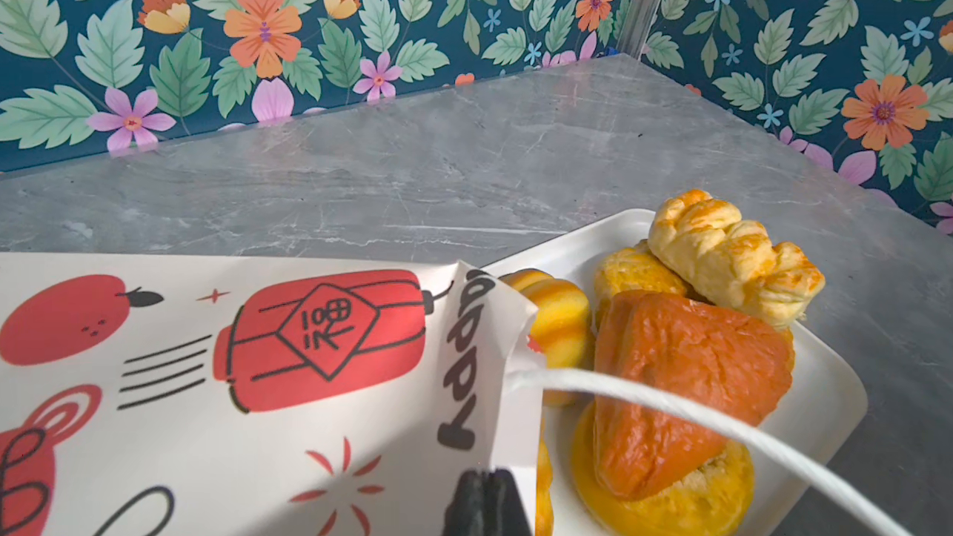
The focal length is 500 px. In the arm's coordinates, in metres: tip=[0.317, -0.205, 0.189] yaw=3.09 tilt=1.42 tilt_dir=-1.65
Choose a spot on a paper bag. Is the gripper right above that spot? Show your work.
Paper bag: at (234, 499)
Going straight down, the gripper lands: below the image
Gap right in the image ≈ -0.056 m
Gap up in the image ≈ 0.015 m
Image right, in the arm's axes = (cos(yaw), sin(yaw)) = (cos(3.09), sin(3.09)) = (-0.999, 0.052)
Image up, in the arm's axes = (-sin(yaw), cos(yaw)) = (-0.052, -0.999)
Move = gap right × image right + gap up × image up = -0.056 × (-0.999, 0.052) + 0.015 × (-0.052, -0.999) = (0.055, -0.018) m
New position = tip + move = (0.317, -0.205) + (0.055, -0.018) = (0.372, -0.223) m
Length of the move = √(0.055² + (-0.018)²) = 0.058 m
Lined up (within 0.02 m)? 0.058 ≥ 0.02, so no
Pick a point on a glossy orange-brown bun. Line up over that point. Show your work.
Glossy orange-brown bun: at (699, 351)
Going straight down, the gripper lands: below the image
Gap right in the image ≈ 0.123 m
Gap up in the image ≈ 0.119 m
Image right, in the arm's axes = (cos(yaw), sin(yaw)) = (cos(3.09), sin(3.09)) = (-0.999, 0.052)
Image up, in the arm's axes = (-sin(yaw), cos(yaw)) = (-0.052, -0.999)
Move = gap right × image right + gap up × image up = 0.123 × (-0.999, 0.052) + 0.119 × (-0.052, -0.999) = (-0.129, -0.112) m
New position = tip + move = (0.317, -0.205) + (-0.129, -0.112) = (0.188, -0.317) m
Length of the move = √((-0.129)² + (-0.112)²) = 0.171 m
Lined up to begin with (within 0.02 m)? 0.171 ≥ 0.02, so no
